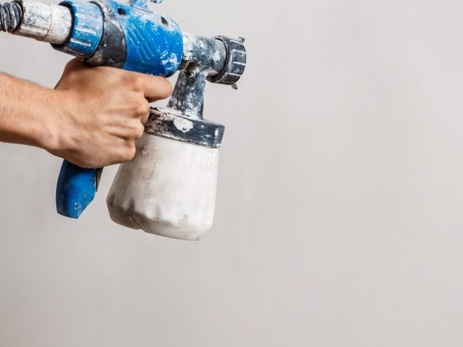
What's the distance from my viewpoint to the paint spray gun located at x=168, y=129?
95.6 centimetres.

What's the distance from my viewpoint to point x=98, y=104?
91.5 centimetres.

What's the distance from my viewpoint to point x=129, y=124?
92.9 centimetres.

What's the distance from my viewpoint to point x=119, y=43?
92.2 centimetres.

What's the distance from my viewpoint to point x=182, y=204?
92.8 centimetres.

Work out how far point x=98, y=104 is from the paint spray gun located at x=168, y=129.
7.3 centimetres.

